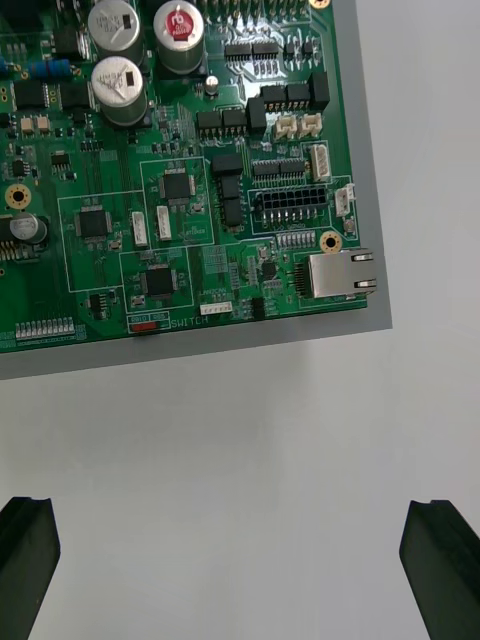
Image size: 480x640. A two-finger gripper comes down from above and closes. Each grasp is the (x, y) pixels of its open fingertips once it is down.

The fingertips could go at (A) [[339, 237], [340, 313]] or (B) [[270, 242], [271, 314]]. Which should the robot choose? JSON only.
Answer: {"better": "A", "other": "misses"}

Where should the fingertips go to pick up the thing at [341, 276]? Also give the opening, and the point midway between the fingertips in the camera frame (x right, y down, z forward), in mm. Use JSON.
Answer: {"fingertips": [[331, 228], [336, 322]], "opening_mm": 38, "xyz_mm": [40, -18, 158]}

